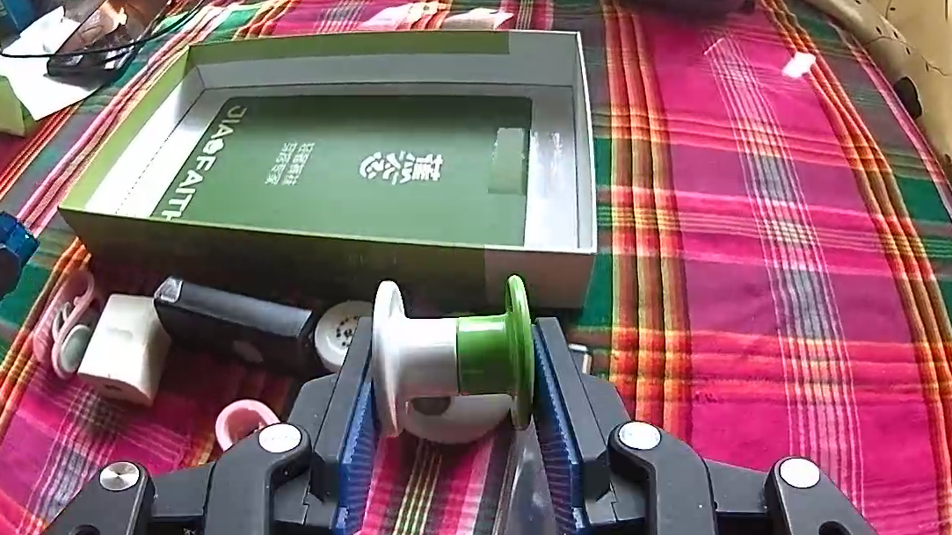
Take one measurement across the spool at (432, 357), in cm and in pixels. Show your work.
Actual span ≈ 3.0 cm
Edge pixels: (372, 360), (532, 353)
Span in pixels = √((532 - 372)² + (360 - 353)²) = 160 px
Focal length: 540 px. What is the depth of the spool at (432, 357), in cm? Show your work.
Distance = focal length × actual span / span in pixels = 540 × 3.0 / 160 = 10.1 cm
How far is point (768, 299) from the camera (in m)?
0.190
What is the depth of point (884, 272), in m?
0.189
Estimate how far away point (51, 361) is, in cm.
18.9
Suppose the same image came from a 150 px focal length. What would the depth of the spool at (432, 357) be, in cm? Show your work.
Distance = focal length × actual span / span in pixels = 150 × 3.0 / 160 = 2.8 cm
